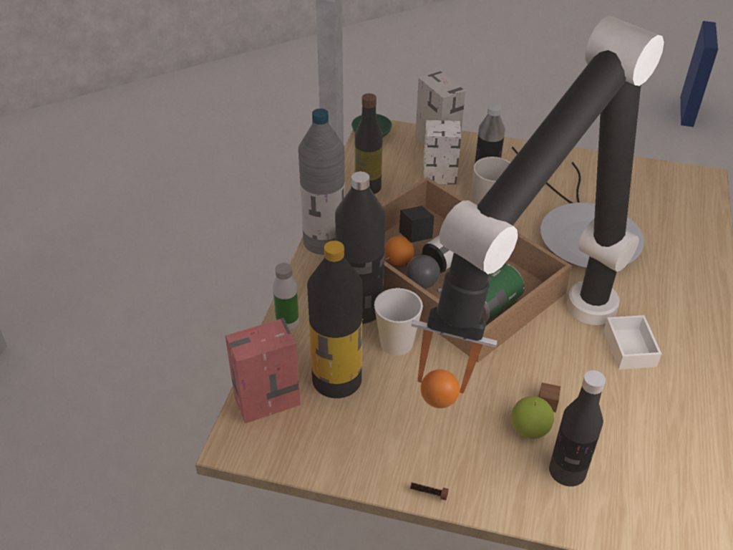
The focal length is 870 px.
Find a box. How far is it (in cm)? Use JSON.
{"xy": [442, 151], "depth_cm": 188.3}
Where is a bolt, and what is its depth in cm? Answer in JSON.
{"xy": [431, 490], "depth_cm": 135.1}
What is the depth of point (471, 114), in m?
3.699
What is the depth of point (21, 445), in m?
2.449
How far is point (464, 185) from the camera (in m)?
1.941
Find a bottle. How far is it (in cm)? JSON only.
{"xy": [321, 181], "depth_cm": 164.1}
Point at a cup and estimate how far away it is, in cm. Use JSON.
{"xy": [397, 310], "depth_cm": 158.2}
